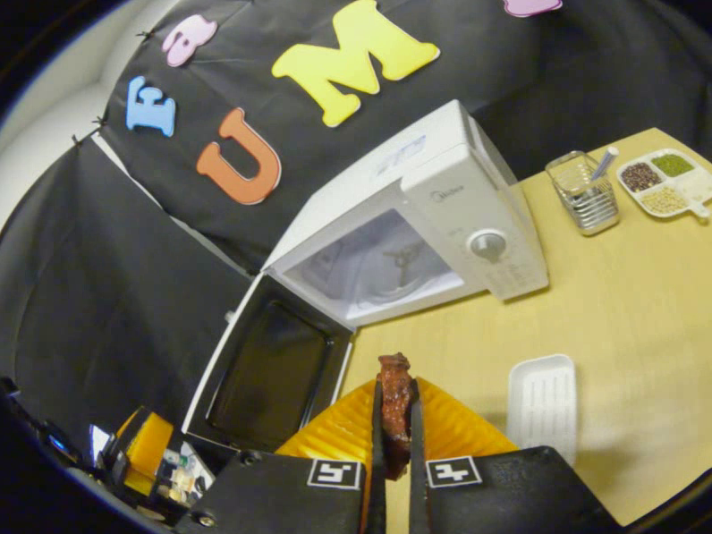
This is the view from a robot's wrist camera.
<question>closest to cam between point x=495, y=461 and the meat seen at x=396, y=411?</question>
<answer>Point x=495, y=461</answer>
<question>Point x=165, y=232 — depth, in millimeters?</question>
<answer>959 millimeters</answer>
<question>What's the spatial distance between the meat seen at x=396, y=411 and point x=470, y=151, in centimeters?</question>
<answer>25.9 centimeters</answer>
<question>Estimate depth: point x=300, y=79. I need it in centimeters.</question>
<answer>58.2 centimeters</answer>
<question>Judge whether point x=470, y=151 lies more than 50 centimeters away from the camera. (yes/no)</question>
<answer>No</answer>
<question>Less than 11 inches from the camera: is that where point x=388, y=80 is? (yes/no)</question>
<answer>No</answer>
